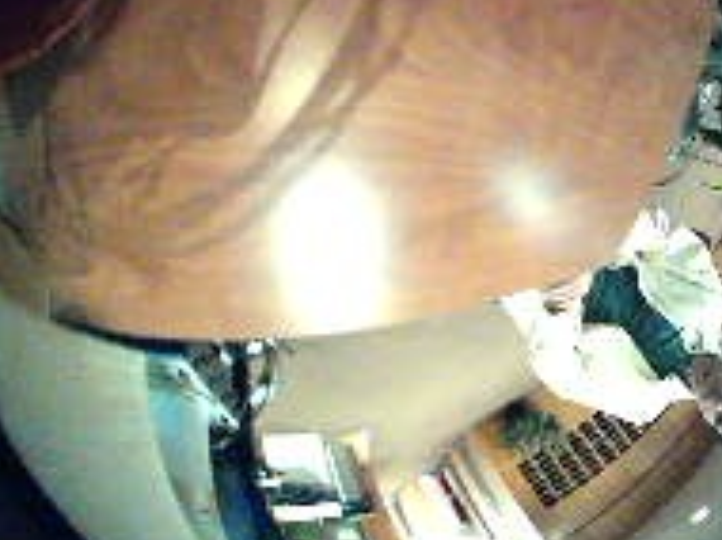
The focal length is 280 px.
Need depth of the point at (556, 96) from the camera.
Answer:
Roughly 11 cm
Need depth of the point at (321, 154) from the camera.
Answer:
Roughly 12 cm
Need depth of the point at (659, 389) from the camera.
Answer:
Roughly 44 cm
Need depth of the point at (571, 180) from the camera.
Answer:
Roughly 15 cm
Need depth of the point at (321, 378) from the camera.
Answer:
Roughly 190 cm
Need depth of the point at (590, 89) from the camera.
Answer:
Roughly 10 cm
